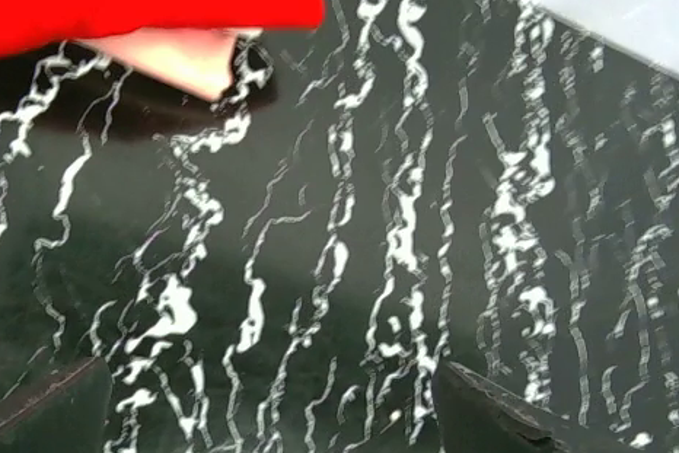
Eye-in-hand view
How far is the red cloth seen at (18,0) from the end effector fingertips? 304 mm.
